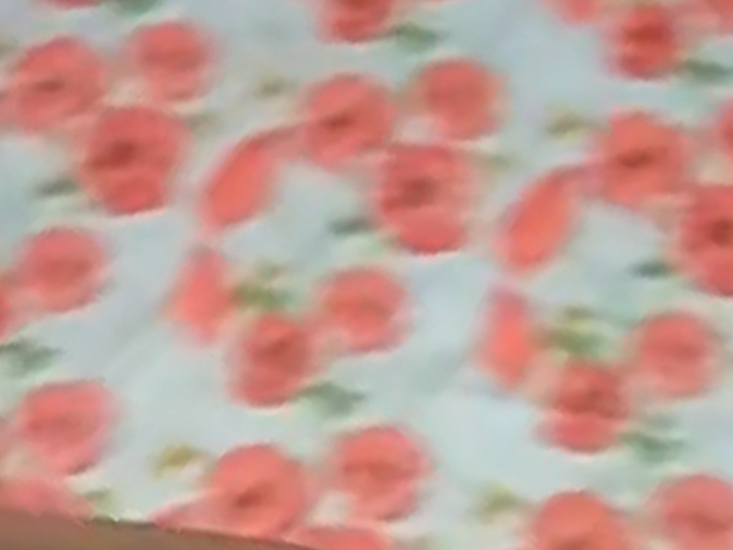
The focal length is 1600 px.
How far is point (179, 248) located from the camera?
69.9cm

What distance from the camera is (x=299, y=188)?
2.321 feet

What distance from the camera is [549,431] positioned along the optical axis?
665mm

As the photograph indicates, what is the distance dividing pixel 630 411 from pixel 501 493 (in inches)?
2.53

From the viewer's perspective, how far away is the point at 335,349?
2.238 ft

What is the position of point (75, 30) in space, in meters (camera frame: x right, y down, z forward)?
(-0.135, -0.114, 0.740)

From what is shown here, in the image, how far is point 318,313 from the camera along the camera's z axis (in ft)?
2.257

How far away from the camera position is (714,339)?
26.58 inches

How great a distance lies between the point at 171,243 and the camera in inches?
27.57

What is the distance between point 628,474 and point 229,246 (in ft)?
0.642

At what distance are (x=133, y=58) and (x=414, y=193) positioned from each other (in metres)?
0.146

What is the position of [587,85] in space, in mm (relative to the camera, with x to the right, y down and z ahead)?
(100, -86, 722)

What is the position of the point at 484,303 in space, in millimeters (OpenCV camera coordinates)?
(50, 12, 685)

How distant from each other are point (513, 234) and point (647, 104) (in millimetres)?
90

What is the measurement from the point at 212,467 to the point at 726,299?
229 mm

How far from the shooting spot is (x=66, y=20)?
743 millimetres

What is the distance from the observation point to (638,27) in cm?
73.3
